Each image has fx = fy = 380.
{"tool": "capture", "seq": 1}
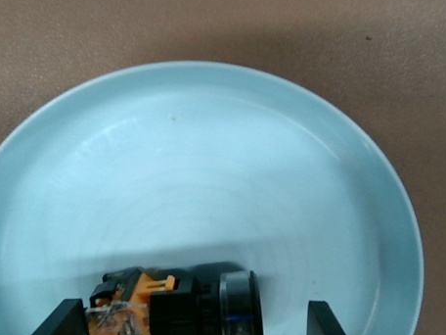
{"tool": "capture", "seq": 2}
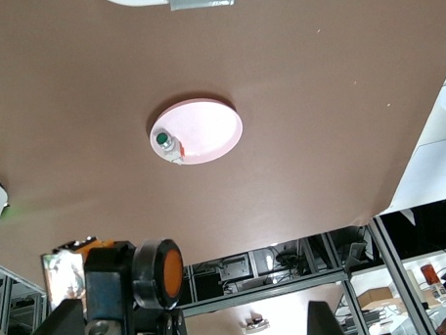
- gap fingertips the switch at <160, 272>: 0.101 m
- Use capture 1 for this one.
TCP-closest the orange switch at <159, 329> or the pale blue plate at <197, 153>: the orange switch
